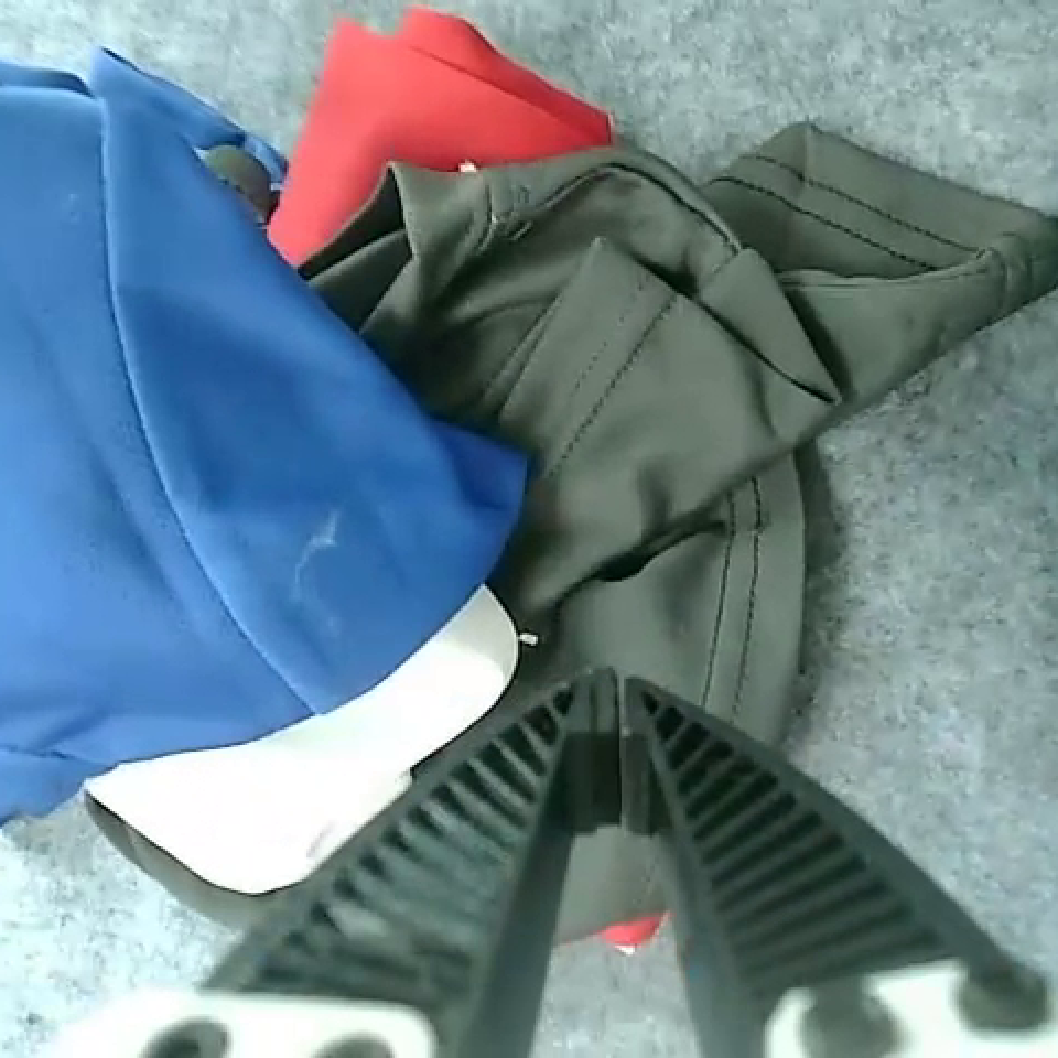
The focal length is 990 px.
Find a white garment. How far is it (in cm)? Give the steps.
Pixel: (252, 814)
Opposite edges: (162, 846), (512, 675)
Size in the image = sqrt((512 - 162)^2 + (846 - 675)^2) = 390 px
Physical size: about 8.4 cm
Depth = focal length * physical size / size in the image = 990 * 8.4 / 390 = 21.3 cm
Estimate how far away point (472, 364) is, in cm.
20.7
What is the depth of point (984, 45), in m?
0.22
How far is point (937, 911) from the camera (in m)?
0.09
